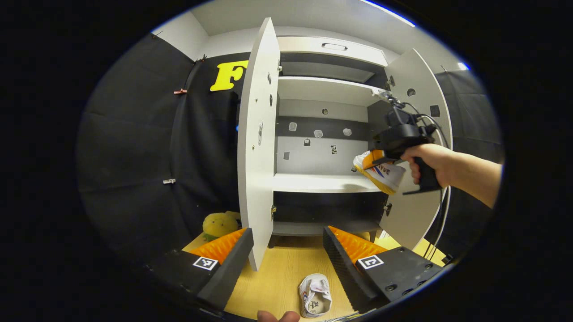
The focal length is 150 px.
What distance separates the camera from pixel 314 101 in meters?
0.686

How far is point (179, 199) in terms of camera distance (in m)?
0.776

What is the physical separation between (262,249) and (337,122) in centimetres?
71.6

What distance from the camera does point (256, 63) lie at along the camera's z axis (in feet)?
0.663

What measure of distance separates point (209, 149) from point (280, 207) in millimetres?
609

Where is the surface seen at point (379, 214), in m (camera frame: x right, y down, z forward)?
(0.402, 0.257, 0.484)

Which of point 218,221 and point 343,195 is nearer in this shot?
point 218,221

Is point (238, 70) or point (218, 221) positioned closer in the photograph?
point (218, 221)

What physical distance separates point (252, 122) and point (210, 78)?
3.265ft

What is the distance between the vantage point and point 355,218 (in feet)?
1.756

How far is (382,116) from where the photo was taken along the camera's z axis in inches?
20.64

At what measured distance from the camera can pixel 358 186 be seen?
18.82 inches

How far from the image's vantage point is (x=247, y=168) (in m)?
0.225

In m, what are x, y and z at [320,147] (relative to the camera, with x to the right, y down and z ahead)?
(0.177, -0.086, 0.718)

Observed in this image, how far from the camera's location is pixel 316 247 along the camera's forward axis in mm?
502

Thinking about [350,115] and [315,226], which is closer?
[315,226]

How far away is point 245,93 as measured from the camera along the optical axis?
20.2 centimetres

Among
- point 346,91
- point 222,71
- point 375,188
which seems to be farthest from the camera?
point 222,71

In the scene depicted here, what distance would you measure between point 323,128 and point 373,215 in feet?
1.806

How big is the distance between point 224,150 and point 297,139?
470 millimetres

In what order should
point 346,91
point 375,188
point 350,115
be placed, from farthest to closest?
point 350,115 > point 346,91 > point 375,188

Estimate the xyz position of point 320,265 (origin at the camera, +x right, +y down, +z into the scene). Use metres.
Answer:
(0.128, 0.439, 0.387)

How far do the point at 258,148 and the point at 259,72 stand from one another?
0.181 m
